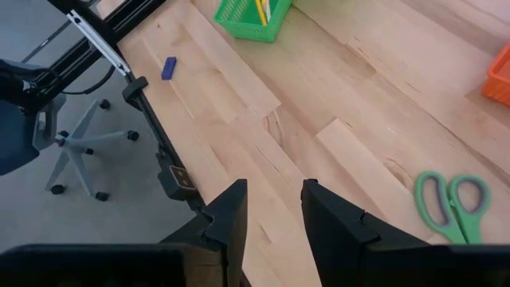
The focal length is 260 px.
Input: What distance along the pointing axis separates the jaws from the orange bin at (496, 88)?
(A) 17.8 inches (B) 8.2 inches (C) 38.5 inches (D) 3.8 inches
Output: B
Input: how far do the fingers have to go forward to get to the green-handled scissors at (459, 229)
(A) 14.7 inches (B) 5.7 inches (C) 9.1 inches (D) 23.8 inches
Output: B
Input: What planar move lines the claw up with the green-handled scissors, no forward motion?
(A) 8.8 inches left, then 5.4 inches down (B) 8.8 inches right, then 5.4 inches up (C) 8.8 inches left, then 5.4 inches up (D) 8.8 inches right, then 5.4 inches down
Output: D
Input: Check the wrist cam and decide if the hand goes up or down to aim at the orange bin.
(A) down (B) up
Output: B
Input: L/R offset to the orange bin from the tips?
(A) 10.8 inches right (B) 10.8 inches left
Output: A
